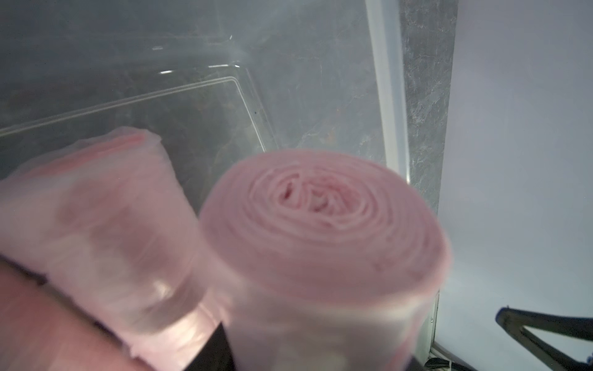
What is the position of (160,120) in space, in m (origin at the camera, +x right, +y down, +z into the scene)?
(-0.075, -0.032, 0.113)

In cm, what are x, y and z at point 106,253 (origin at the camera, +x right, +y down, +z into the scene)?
(-6.7, 2.3, 7.2)

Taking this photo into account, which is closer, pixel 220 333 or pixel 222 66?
pixel 220 333

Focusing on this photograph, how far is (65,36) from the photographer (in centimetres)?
8.8

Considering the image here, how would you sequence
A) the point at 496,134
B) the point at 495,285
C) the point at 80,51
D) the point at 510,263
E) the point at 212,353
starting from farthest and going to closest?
the point at 495,285
the point at 510,263
the point at 496,134
the point at 80,51
the point at 212,353

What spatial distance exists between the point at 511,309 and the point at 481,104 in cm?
32.2

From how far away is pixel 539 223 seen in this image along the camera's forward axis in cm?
35.8

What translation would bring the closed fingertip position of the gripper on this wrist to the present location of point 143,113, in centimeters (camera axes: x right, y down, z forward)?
(-8.1, -8.5, 1.3)

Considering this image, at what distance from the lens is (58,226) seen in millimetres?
63

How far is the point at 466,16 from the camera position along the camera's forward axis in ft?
1.06

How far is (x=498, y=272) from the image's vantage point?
0.43 meters

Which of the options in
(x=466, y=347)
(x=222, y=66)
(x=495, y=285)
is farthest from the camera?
(x=466, y=347)

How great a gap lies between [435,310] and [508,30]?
59.7cm

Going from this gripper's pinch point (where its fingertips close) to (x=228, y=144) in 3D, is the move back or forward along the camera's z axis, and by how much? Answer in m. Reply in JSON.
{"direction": "forward", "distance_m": 0.043}

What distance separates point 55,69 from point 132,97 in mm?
26

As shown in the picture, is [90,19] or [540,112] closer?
[90,19]

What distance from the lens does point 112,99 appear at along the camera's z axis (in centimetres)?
10.0

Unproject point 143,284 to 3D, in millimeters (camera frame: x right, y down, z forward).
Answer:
(-61, 38, 82)

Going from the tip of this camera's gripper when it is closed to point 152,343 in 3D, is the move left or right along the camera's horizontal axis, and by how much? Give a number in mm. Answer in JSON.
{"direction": "left", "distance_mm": 62}

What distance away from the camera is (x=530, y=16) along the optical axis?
0.28 metres

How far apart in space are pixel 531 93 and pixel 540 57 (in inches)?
1.72

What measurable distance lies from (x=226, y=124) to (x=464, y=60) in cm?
40.8

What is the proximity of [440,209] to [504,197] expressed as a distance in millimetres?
107

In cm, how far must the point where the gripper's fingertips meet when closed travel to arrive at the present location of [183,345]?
5.7

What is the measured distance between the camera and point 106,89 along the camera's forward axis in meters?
0.10

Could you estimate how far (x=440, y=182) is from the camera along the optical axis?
40.9 cm

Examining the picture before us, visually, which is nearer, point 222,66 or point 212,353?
point 212,353
